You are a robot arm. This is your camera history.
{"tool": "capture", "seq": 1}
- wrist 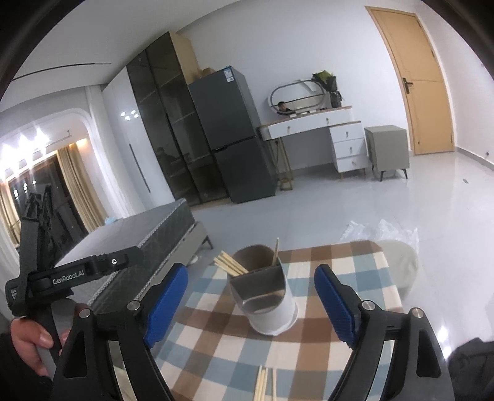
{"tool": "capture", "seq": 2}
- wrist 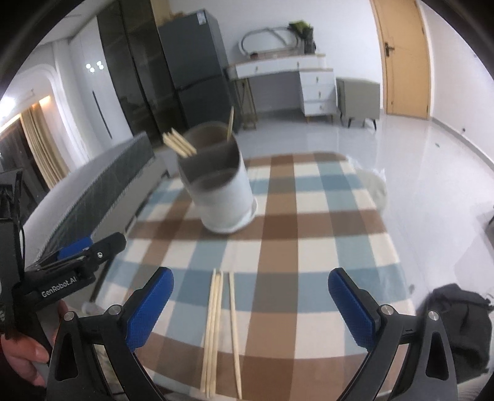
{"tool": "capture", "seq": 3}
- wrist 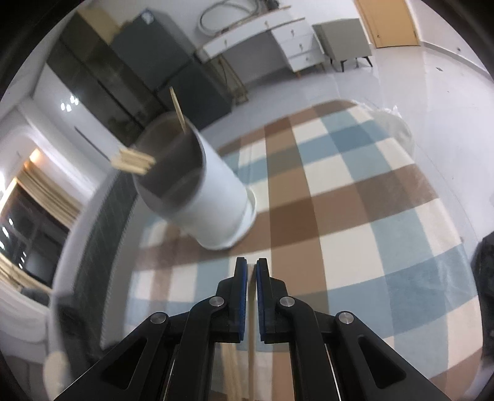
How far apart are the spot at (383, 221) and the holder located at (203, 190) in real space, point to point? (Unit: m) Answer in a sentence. distance from the spot at (383, 221) to the holder located at (203, 190) is roughly 0.20 metres
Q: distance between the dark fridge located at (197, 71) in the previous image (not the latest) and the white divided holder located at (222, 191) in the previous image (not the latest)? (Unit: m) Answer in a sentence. The distance separating the dark fridge located at (197, 71) in the previous image (not the latest) and the white divided holder located at (222, 191) in the previous image (not the latest) is roughly 1.71 metres.
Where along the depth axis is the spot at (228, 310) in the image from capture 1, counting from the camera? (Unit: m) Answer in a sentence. The image puts the spot at (228, 310) in the image from capture 1 at a depth of 0.46 metres.
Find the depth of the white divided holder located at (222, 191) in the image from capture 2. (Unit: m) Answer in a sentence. The white divided holder located at (222, 191) in the image from capture 2 sits 0.29 metres from the camera.
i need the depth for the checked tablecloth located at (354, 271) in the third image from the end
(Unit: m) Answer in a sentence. The range from the camera to the checked tablecloth located at (354, 271) in the third image from the end is 0.43 metres.
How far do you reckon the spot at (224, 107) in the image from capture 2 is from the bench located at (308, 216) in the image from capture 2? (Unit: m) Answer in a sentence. Between the spot at (224, 107) in the image from capture 2 and the bench located at (308, 216) in the image from capture 2, the distance is 1.67 metres.
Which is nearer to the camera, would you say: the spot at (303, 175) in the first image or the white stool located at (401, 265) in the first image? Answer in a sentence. Of the spot at (303, 175) in the first image and the white stool located at (401, 265) in the first image, the lower depth value goes to the white stool located at (401, 265) in the first image.
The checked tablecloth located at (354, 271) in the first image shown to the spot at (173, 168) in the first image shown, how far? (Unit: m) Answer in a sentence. Measured point to point, the checked tablecloth located at (354, 271) in the first image shown and the spot at (173, 168) in the first image shown are 2.26 metres apart.
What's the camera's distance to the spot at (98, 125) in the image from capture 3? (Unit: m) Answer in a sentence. The camera is separated from the spot at (98, 125) in the image from capture 3 by 1.54 metres.
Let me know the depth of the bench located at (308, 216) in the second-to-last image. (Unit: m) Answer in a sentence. The bench located at (308, 216) in the second-to-last image is at a depth of 0.35 metres.
